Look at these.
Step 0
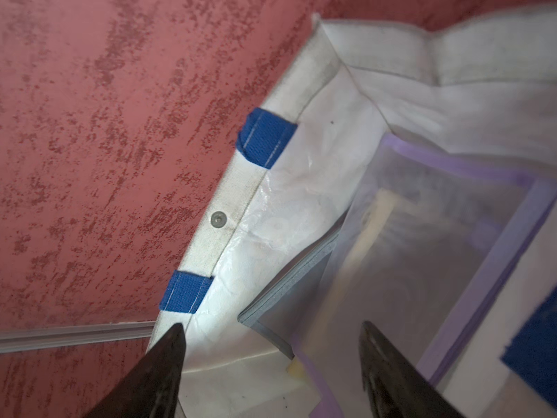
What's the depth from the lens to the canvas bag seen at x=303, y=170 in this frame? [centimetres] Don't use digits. twenty centimetres
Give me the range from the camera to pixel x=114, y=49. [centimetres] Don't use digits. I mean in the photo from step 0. seventeen centimetres
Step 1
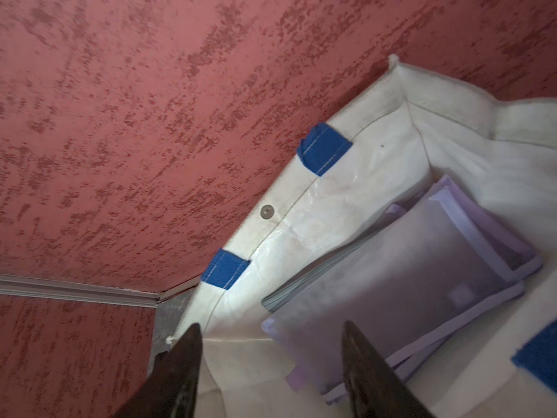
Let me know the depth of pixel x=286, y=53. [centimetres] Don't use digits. twenty-one centimetres
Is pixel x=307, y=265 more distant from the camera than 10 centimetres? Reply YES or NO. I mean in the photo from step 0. YES
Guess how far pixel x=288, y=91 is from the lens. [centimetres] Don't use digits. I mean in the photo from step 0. sixteen centimetres
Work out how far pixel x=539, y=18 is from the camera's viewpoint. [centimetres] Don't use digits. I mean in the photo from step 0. eight centimetres
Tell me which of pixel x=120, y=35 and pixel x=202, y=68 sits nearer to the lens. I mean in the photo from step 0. pixel x=120, y=35
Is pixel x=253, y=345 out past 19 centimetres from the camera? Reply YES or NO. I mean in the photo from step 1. YES
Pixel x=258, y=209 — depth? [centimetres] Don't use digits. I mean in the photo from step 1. twenty-two centimetres
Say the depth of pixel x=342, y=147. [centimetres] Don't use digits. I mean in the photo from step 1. twenty-one centimetres
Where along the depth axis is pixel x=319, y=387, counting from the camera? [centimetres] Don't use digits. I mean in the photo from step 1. twenty-nine centimetres
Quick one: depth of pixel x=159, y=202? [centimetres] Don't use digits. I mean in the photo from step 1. thirty-six centimetres
